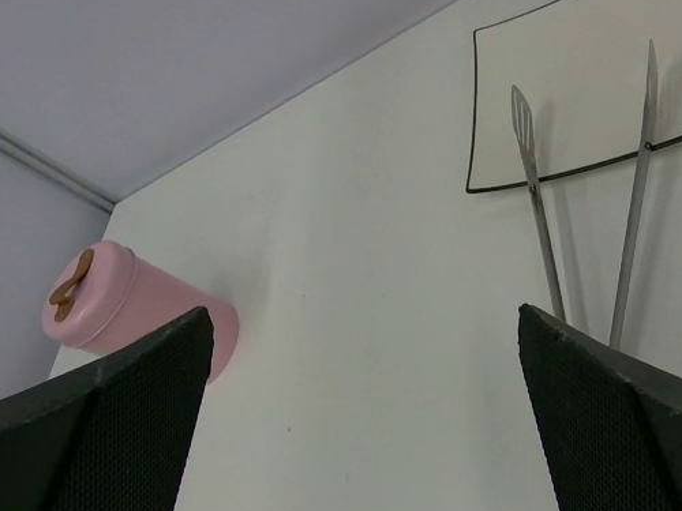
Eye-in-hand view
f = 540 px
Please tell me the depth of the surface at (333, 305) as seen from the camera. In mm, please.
516 mm or so.
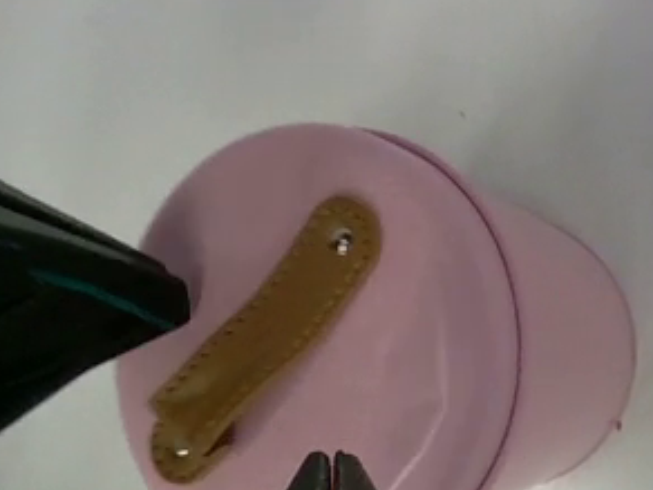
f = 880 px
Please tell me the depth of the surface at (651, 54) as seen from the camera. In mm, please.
322 mm or so.
